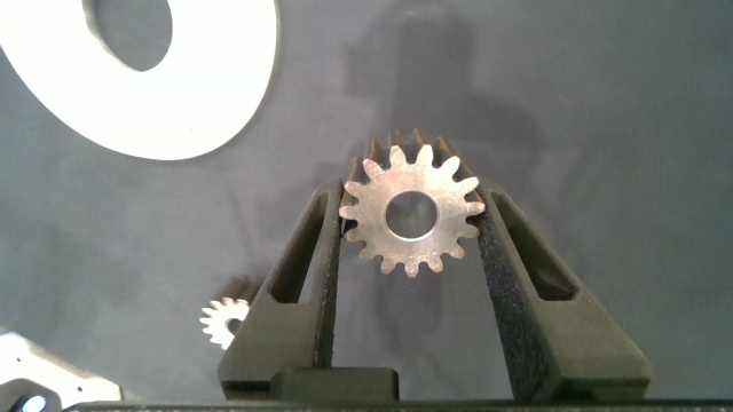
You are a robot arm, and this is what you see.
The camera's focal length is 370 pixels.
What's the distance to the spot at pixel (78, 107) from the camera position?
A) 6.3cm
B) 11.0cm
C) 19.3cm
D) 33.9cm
C) 19.3cm
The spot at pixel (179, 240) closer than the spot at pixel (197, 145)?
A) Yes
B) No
B) No
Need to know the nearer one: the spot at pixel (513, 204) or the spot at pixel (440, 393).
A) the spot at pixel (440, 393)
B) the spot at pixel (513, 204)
B) the spot at pixel (513, 204)
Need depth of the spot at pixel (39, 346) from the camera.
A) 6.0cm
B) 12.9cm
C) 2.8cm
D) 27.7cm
D) 27.7cm
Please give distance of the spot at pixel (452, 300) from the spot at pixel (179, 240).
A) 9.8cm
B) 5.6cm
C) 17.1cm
C) 17.1cm
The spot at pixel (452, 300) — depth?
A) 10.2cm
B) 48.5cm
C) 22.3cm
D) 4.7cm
C) 22.3cm
